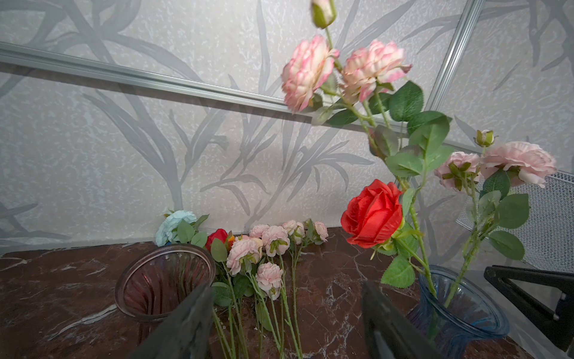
- Is the list [the pink flower at (519,156), the dark vase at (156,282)] already sorted by image x from largest to smallest, with x growing rightward?
- yes
- If the camera were centred on the pink flower at (519,156) and should pan to centre the dark vase, which pan direction would be an error, right or left?
- right
- If the image is covered over from the top downward, is the pink flower at (519,156) hidden before the dark vase?
- yes
